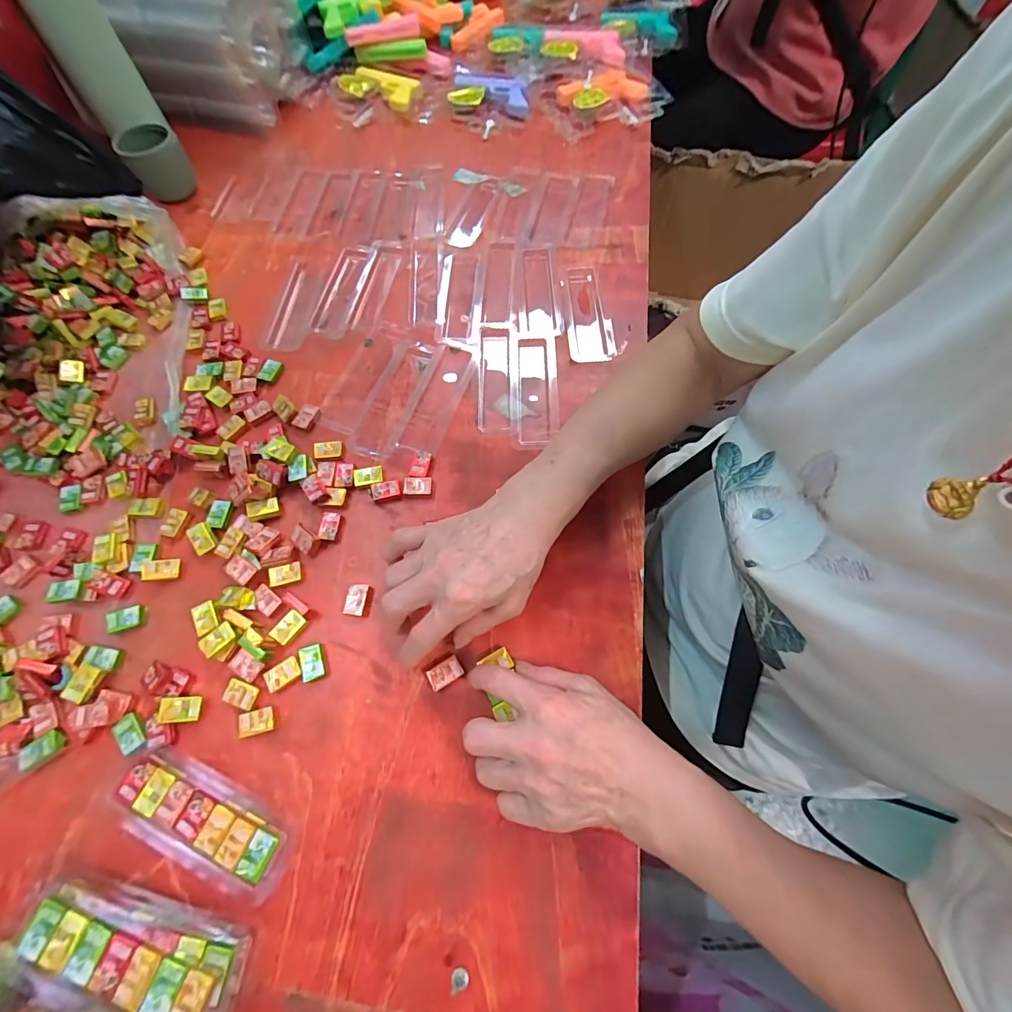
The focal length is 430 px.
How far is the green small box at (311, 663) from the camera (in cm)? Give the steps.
Edge pixels: (309, 644), (315, 681)
Actual size ≈ 2.9 cm
Size in the image = √((315 − 309)² + (681 − 644)²) = 37 px
Distance from the camera = focal length × actual size ÷ size in the image = 430 × 2.9 ÷ 37 = 33.7 cm
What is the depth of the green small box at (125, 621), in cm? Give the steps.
Edge pixels: (105, 625), (146, 613)
Actual size ≈ 3.5 cm
Size in the image = √((146 − 105)² + (625 − 613)²) = 43 px
Distance from the camera = focal length × actual size ÷ size in the image = 430 × 3.5 ÷ 43 = 35.0 cm
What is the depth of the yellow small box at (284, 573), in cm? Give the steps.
Edge pixels: (268, 579), (302, 571)
Actual size ≈ 2.9 cm
Size in the image = √((302 − 268)² + (579 − 571)²) = 35 px
Distance from the camera = focal length × actual size ÷ size in the image = 430 × 2.9 ÷ 35 = 35.6 cm
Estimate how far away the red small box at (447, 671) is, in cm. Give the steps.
Edge pixels: (428, 683), (460, 664)
Actual size ≈ 2.9 cm
Size in the image = √((460 − 428)² + (683 − 664)²) = 37 px
Distance from the camera = focal length × actual size ÷ size in the image = 430 × 2.9 ÷ 37 = 33.7 cm
